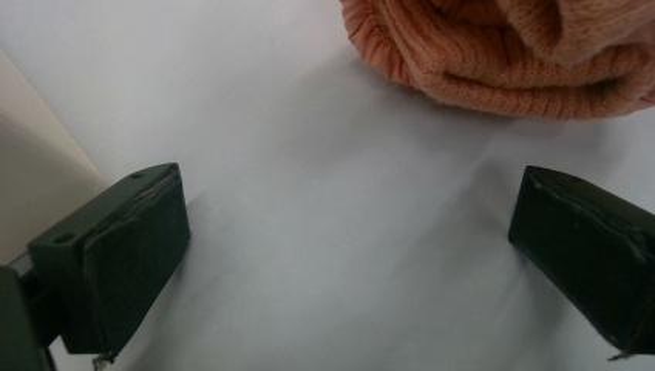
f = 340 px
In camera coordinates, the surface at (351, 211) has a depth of 4.0 in.
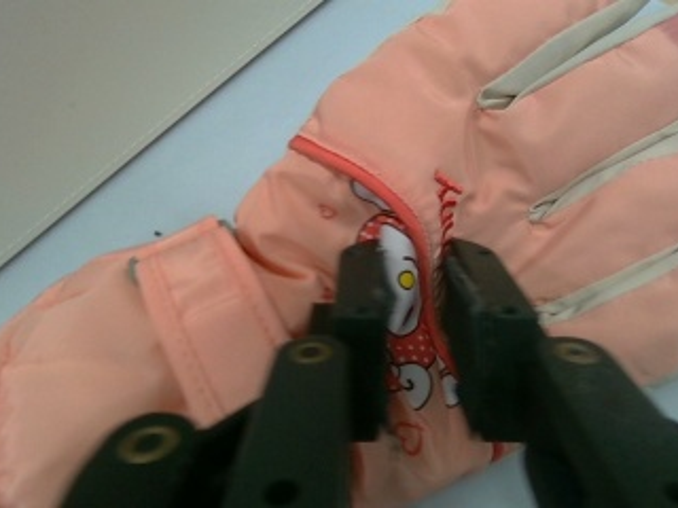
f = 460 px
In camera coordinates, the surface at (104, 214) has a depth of 6.7 in.
